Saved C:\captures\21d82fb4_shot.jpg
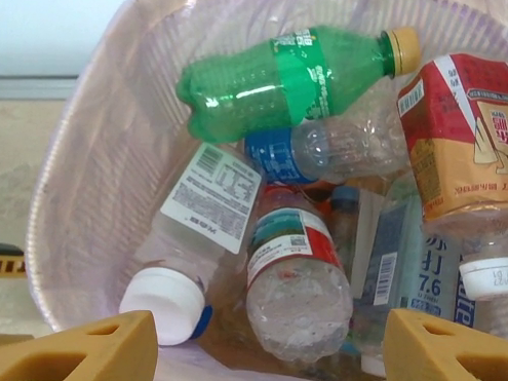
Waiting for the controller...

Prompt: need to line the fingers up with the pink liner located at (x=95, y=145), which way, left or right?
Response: Left.

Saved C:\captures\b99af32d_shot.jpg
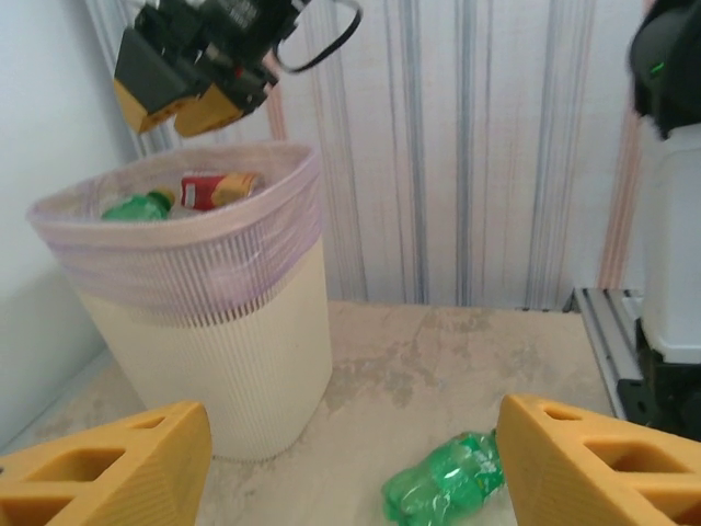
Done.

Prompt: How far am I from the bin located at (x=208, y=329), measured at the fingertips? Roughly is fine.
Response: About 301 millimeters.

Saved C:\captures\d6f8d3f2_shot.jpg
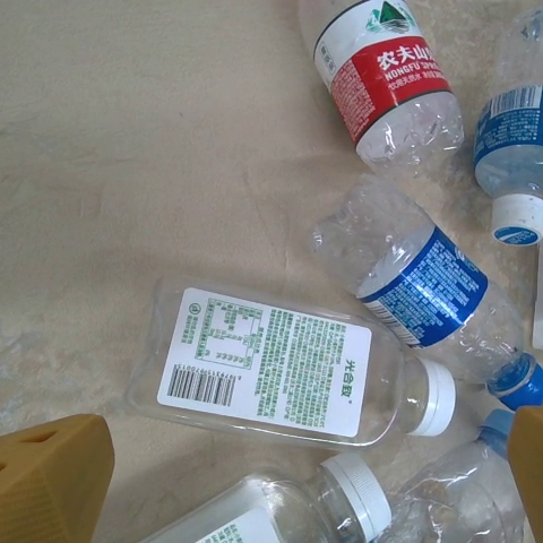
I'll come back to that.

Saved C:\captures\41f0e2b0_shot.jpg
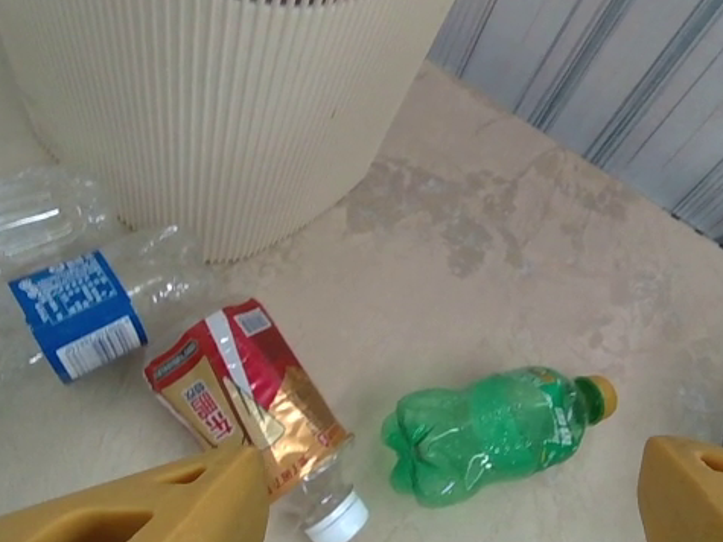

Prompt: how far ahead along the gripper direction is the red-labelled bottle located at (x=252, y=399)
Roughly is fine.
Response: About 148 millimeters.

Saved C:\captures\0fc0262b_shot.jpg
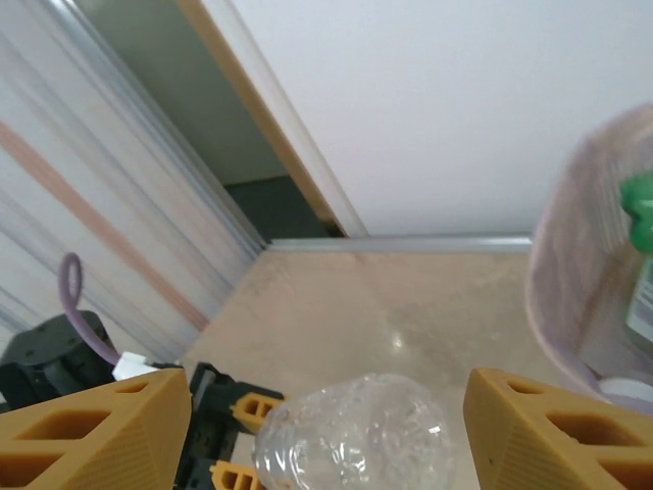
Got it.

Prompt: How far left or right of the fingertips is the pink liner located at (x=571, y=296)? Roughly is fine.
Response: 166 millimeters to the right.

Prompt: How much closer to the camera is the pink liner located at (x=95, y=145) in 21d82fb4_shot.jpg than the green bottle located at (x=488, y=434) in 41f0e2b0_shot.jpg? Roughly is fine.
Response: 101 millimeters.

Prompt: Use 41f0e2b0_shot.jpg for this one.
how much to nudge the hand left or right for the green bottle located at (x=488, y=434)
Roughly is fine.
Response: 22 millimeters to the right.

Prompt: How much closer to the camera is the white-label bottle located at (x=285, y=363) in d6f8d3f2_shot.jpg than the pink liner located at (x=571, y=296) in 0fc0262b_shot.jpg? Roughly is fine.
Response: 66 millimeters.

